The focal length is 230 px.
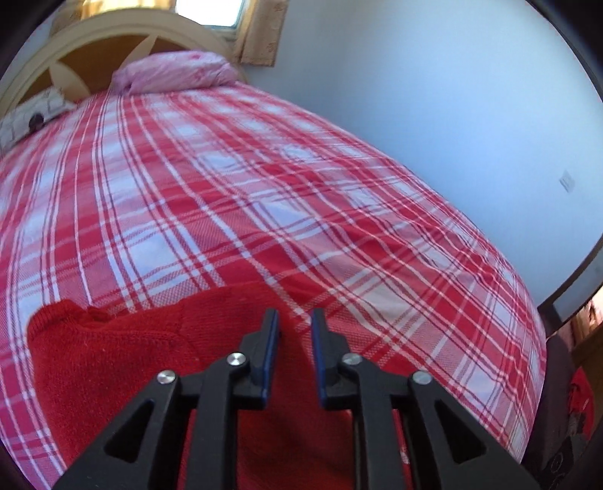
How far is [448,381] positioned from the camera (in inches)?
7.32

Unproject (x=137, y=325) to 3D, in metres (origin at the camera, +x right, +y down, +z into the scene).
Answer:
(-0.102, 0.044, 0.119)

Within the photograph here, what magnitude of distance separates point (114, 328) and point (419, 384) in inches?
6.58

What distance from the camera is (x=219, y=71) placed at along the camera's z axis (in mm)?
778

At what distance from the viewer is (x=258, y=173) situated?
35.4 centimetres

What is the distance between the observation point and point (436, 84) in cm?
84.5

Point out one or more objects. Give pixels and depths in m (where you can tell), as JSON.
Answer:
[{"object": "patterned pillow", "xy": [34, 112]}, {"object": "sweater", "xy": [112, 362]}, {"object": "bedspread", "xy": [263, 188], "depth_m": 0.326}]

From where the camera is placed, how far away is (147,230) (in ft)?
0.742

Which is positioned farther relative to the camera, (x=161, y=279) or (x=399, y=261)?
(x=399, y=261)

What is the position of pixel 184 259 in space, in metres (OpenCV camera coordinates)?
(-0.112, 0.002, 0.217)

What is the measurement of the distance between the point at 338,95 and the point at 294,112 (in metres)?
1.002

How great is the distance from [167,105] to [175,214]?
0.565 meters

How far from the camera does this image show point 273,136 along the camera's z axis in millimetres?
483

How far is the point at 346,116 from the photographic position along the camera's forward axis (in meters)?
1.396

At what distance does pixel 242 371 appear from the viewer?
0.072 m

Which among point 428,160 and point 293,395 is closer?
point 293,395

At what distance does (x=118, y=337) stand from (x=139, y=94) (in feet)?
3.184

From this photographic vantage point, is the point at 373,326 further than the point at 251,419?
Yes
